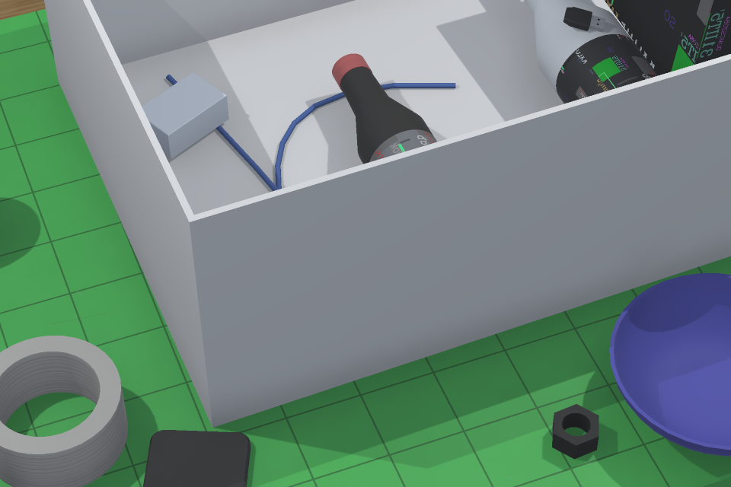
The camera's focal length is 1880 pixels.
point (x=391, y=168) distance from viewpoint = 4.1 feet
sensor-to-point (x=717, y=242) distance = 4.8 feet
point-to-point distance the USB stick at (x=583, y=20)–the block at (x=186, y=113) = 1.1 feet
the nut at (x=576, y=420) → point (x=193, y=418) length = 0.9 feet
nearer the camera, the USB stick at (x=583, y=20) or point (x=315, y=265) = Point (x=315, y=265)
